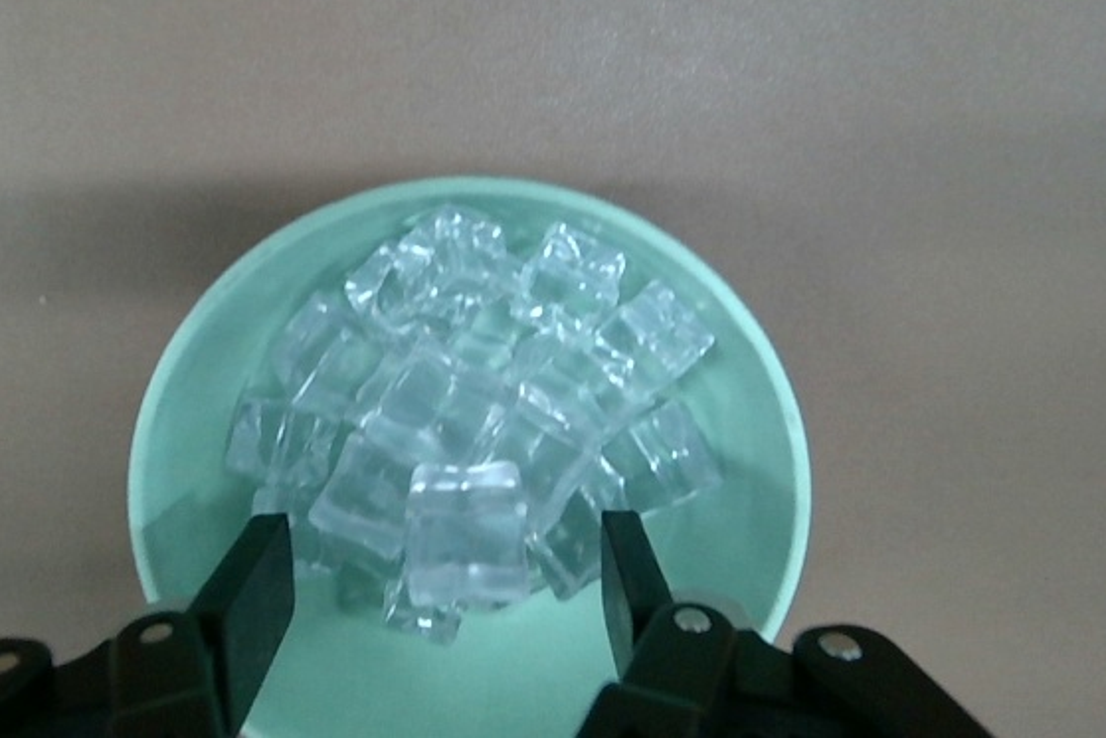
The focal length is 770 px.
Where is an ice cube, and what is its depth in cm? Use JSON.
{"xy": [465, 511], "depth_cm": 17.7}
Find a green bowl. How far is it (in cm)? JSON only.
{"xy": [523, 669], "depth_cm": 18.1}
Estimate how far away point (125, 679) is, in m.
0.10
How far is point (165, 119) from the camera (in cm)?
18.9
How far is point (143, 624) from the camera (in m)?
0.11
